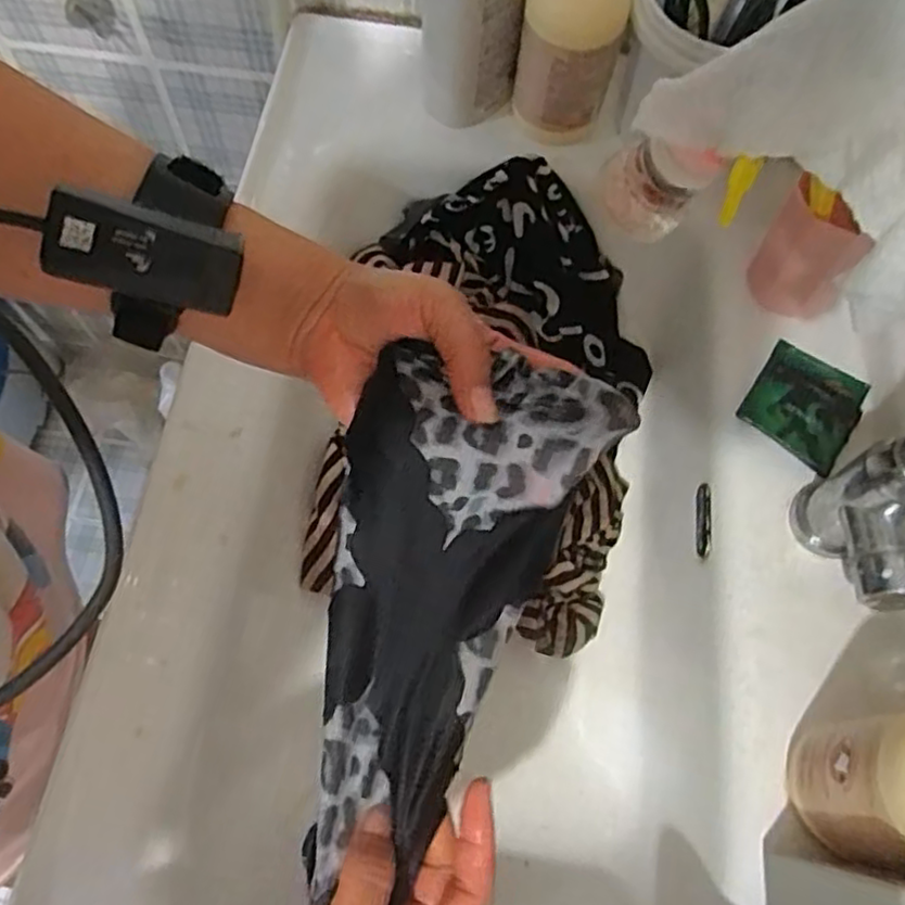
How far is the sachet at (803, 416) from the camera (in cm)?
48.2
